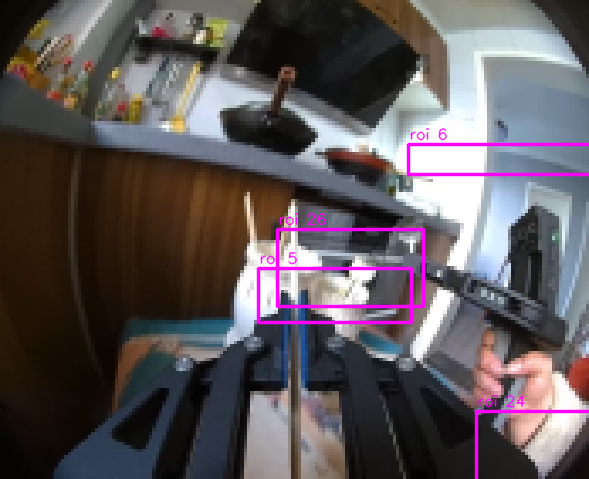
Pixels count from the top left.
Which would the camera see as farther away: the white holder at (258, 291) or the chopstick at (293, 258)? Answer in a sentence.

When the white holder at (258, 291) and the chopstick at (293, 258) are compared by camera distance, the farther is the white holder.

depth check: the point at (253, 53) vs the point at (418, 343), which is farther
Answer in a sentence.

As for the point at (253, 53) and the point at (418, 343), the farther away is the point at (418, 343).

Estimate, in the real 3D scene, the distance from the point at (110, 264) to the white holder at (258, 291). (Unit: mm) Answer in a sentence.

A string stretched from the point at (110, 264) to the white holder at (258, 291) would measure 354 millimetres.

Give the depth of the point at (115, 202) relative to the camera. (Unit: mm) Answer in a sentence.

Looking through the camera, the point at (115, 202) is about 320 millimetres away.

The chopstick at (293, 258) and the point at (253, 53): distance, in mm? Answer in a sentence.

Measured in 3D, the distance from the chopstick at (293, 258) to the point at (253, 53) is 992 millimetres.

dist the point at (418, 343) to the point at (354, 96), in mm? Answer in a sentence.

The estimated distance from the point at (354, 96) to the point at (418, 343) is 1451 millimetres.

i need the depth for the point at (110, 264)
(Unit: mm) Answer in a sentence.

The point at (110, 264) lies at roughly 341 millimetres from the camera.

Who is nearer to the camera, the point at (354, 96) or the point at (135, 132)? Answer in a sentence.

In this photo, of the point at (354, 96) and the point at (135, 132), the one closer to the camera is the point at (135, 132).

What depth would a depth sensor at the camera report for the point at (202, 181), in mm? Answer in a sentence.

The z-distance from the camera to the point at (202, 181) is 395 millimetres.

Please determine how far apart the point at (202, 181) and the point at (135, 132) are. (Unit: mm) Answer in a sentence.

The segment joining the point at (202, 181) and the point at (135, 132) has a length of 166 millimetres.

